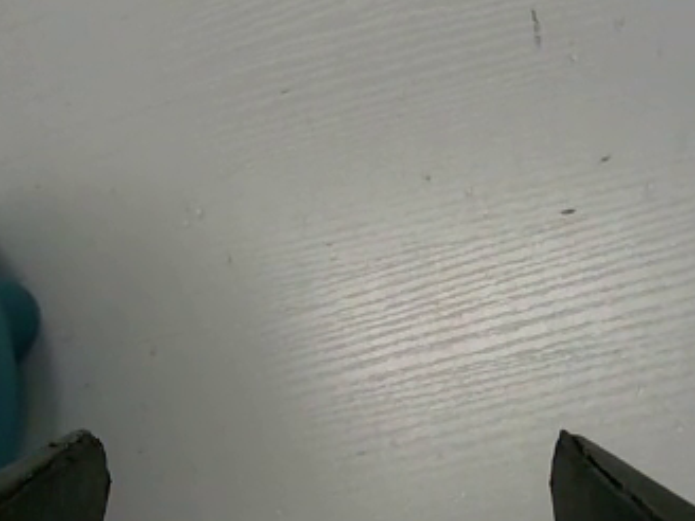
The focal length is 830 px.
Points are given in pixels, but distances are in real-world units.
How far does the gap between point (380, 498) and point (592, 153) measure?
14.0 centimetres

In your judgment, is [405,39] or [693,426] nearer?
[693,426]

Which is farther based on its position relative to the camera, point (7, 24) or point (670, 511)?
point (7, 24)

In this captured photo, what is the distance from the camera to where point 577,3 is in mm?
302

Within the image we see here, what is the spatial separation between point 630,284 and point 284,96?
14.8 cm

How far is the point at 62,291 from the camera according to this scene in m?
0.341

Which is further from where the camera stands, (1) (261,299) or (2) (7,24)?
(2) (7,24)

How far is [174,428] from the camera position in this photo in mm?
313

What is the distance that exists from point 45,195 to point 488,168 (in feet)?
0.606

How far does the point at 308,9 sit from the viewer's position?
33.5 cm

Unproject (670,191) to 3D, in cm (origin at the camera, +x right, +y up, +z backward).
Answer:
(10.7, 2.3, -27.8)

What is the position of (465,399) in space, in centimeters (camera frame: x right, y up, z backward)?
(4.1, -4.8, -28.2)

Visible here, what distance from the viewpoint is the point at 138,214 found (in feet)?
1.109

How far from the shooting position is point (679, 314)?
26.8 cm

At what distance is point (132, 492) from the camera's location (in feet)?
1.025

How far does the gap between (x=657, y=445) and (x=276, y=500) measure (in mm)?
133

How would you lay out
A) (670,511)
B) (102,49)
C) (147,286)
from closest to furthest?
(670,511) < (147,286) < (102,49)

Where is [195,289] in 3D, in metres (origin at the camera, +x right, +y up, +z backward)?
(-0.058, -0.012, -0.323)

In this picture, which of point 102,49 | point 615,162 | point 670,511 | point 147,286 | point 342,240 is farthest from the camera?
point 102,49

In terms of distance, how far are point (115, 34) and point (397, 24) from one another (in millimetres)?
122

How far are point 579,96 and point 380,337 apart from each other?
0.109 m

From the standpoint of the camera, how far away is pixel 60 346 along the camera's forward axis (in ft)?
1.102

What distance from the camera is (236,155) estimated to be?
33.0 cm
